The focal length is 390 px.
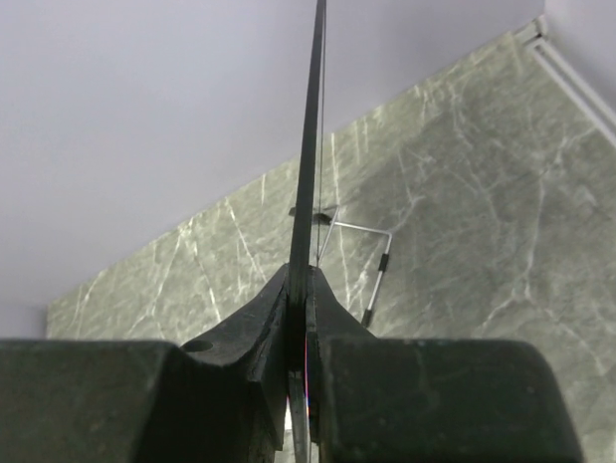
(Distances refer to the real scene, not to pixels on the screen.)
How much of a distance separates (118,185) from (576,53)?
755 mm

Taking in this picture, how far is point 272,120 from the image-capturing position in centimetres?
65.0

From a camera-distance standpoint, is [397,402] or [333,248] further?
[333,248]

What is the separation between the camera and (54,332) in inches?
34.71

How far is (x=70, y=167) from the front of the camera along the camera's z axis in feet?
2.036

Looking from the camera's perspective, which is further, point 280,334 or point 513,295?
point 513,295

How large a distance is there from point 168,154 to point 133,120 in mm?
86

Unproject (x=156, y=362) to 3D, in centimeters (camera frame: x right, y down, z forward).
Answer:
(-1.3, 1.1, 3.3)

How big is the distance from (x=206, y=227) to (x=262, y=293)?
2.244 ft

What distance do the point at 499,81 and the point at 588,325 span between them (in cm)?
37.1

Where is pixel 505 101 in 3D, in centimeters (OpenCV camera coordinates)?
(29.5, -19.5, 57.4)

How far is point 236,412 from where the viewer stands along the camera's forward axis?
53 mm

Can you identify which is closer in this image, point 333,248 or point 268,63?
point 268,63

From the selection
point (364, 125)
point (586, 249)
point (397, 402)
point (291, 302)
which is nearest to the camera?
point (397, 402)

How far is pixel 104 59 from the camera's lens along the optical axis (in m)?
0.490

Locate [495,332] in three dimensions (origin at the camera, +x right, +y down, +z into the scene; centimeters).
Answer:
(23.2, 12.5, 47.9)

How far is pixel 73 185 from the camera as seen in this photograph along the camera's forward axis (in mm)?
653

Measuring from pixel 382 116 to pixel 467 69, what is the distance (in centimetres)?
15.2

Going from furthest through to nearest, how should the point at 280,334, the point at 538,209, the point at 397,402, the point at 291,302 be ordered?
the point at 538,209, the point at 291,302, the point at 280,334, the point at 397,402

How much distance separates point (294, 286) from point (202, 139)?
0.577 meters

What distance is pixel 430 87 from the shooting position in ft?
2.112

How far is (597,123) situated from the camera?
0.505m

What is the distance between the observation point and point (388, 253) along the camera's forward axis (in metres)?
0.578
